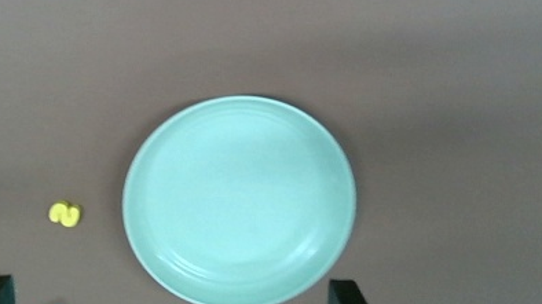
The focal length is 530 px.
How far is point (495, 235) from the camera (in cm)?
49.8
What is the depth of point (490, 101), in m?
0.47
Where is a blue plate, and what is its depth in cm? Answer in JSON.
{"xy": [240, 191], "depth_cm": 47.5}
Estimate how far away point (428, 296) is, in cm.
51.0
